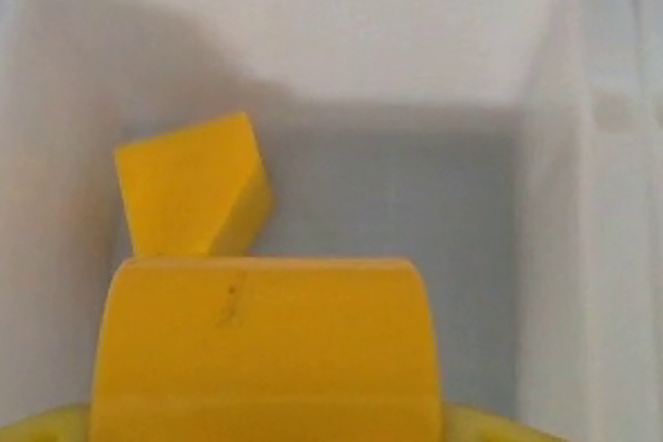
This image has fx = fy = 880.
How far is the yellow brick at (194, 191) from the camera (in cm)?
19.8
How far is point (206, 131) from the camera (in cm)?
19.8
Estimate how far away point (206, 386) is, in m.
0.08
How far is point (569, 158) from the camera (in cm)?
14.9
